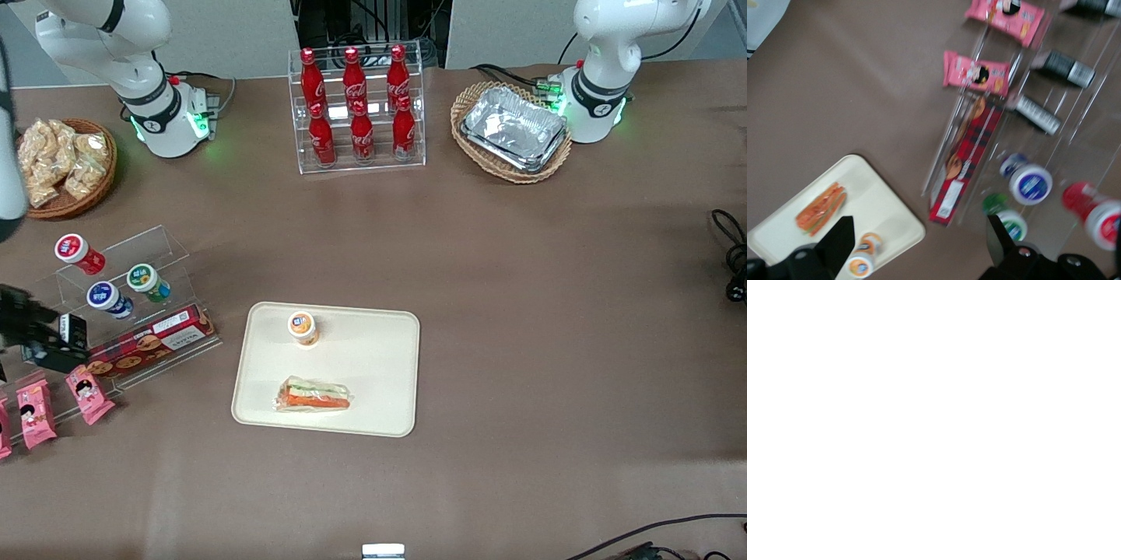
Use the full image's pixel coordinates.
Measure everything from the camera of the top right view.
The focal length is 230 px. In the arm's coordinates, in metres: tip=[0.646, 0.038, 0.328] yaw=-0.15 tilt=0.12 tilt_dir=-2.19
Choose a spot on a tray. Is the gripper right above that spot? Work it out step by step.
Tray: at (872, 192)
Going straight down, the gripper lands at: (940, 129)
Error right in the image ≈ -0.158 m
Error up in the image ≈ -0.146 m
Image right, in the arm's axes = (cos(yaw), sin(yaw)) = (cos(-0.15), sin(-0.15)) = (0.989, -0.149)
Image up, in the arm's axes = (-sin(yaw), cos(yaw)) = (0.149, 0.989)
Move = error right × image right + error up × image up = -0.158 × (0.989, -0.149) + (-0.146) × (0.149, 0.989) = (-0.178, -0.121) m
New position = tip + move = (0.646, 0.038) + (-0.178, -0.121) = (0.468, -0.083) m
Distance to move = √((-0.178)² + (-0.121)²) = 0.215 m
Lined up (within 0.02 m)? 0.215 ≥ 0.02, so no
